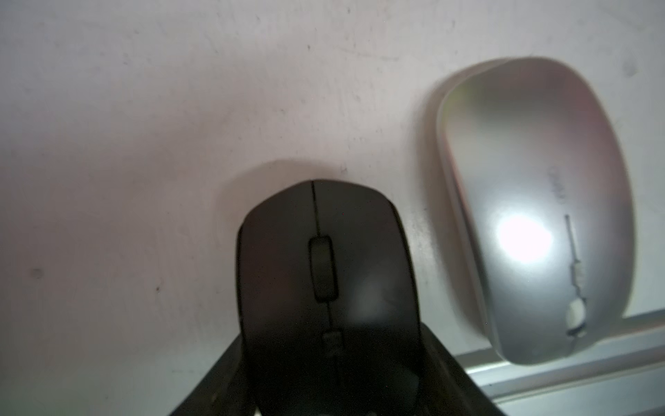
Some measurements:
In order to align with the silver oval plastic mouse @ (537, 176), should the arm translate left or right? Right.
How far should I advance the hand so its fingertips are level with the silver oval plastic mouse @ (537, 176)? 0.9 centimetres.
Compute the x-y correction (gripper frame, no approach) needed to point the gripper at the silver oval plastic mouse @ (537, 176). 6.6 centimetres to the right, 6.2 centimetres up.
